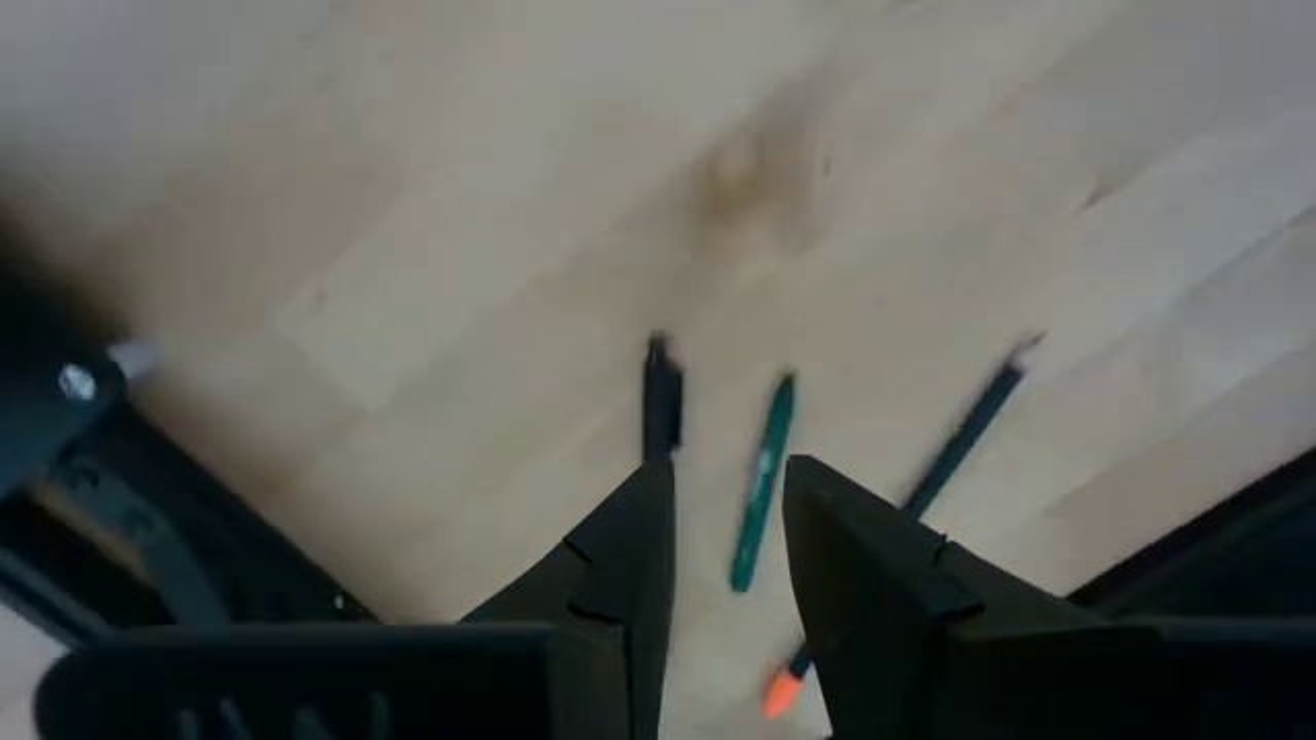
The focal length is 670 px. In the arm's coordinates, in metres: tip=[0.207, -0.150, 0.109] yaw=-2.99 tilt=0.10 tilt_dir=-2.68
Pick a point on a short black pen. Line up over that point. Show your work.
Short black pen: at (659, 401)
Where the gripper would land: (660, 321)
Gap right in the picture ≈ -0.001 m
Gap up in the picture ≈ -0.028 m
Picture right, in the arm's axes = (cos(yaw), sin(yaw)) = (cos(-2.99), sin(-2.99)) = (-0.989, -0.151)
Picture up, in the arm's axes = (-sin(yaw), cos(yaw)) = (0.151, -0.989)
Move = gap right × picture right + gap up × picture up = -0.001 × (-0.989, -0.151) + (-0.028) × (0.151, -0.989) = (-0.003, 0.028) m
New position = tip + move = (0.207, -0.150) + (-0.003, 0.028) = (0.204, -0.122) m
Distance to move = √((-0.003)² + 0.028²) = 0.028 m
Already lined up (within 0.02 m)? 0.028 ≥ 0.02, so no
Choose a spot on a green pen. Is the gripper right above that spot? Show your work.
Green pen: at (761, 488)
Where the gripper would land: (660, 321)
Gap right in the picture ≈ 0.037 m
Gap up in the picture ≈ -0.064 m
Picture right, in the arm's axes = (cos(yaw), sin(yaw)) = (cos(-2.99), sin(-2.99)) = (-0.989, -0.151)
Picture up, in the arm's axes = (-sin(yaw), cos(yaw)) = (0.151, -0.989)
Move = gap right × picture right + gap up × picture up = 0.037 × (-0.989, -0.151) + (-0.064) × (0.151, -0.989) = (-0.046, 0.058) m
New position = tip + move = (0.207, -0.150) + (-0.046, 0.058) = (0.161, -0.092) m
Distance to move = √((-0.046)² + 0.058²) = 0.074 m
Lined up (within 0.02 m)? 0.074 ≥ 0.02, so no
